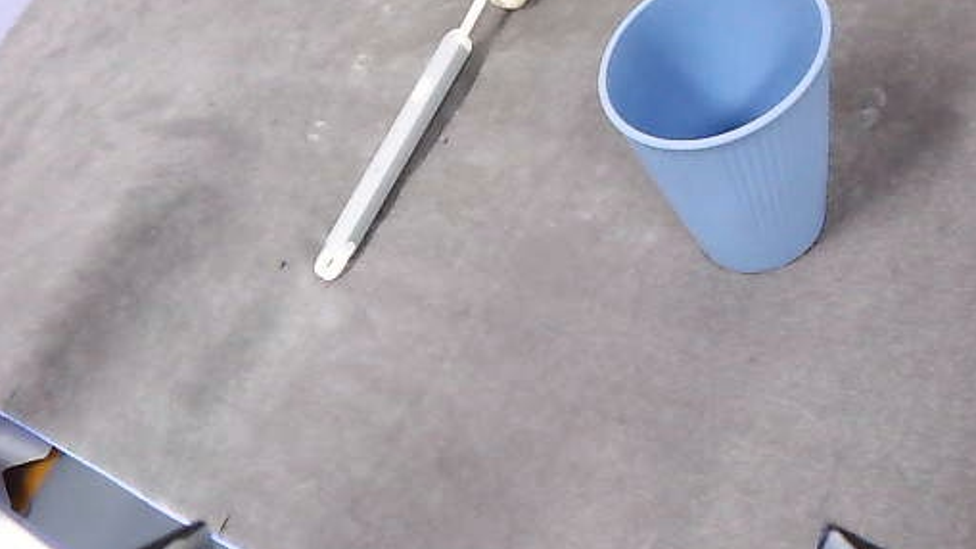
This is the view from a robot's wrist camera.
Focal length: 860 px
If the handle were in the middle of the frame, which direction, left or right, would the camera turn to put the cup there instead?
Right.
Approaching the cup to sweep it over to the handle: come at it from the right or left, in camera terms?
Right.
